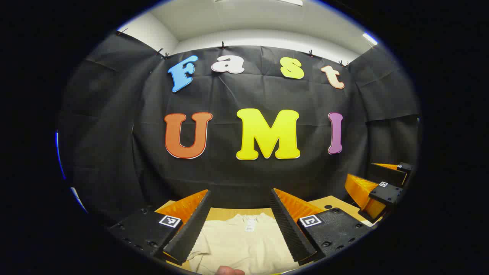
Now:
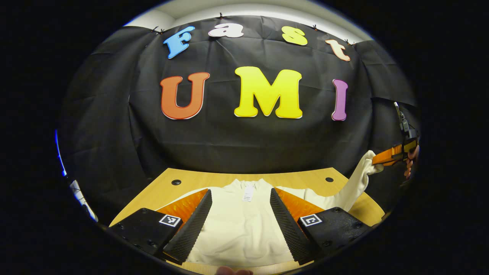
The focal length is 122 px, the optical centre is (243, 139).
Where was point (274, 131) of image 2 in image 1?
[274, 171]
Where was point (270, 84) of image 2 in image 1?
[270, 126]
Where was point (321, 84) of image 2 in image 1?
[317, 120]
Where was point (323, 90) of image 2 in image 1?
[319, 126]
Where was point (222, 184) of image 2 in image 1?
[224, 218]
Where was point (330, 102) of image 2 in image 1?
[326, 137]
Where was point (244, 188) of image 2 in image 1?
[246, 221]
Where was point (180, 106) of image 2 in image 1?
[183, 146]
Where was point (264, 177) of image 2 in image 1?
[264, 211]
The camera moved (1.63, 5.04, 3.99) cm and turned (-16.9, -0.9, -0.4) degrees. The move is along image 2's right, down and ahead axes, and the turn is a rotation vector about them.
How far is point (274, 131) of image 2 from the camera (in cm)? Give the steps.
Same point in image 1: (274, 171)
Lens distortion: too large to triangulate
Estimated depth ≈ 59.1 cm
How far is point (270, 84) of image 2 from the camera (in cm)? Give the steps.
Same point in image 1: (270, 126)
Lens distortion: too large to triangulate
Estimated depth ≈ 52.8 cm
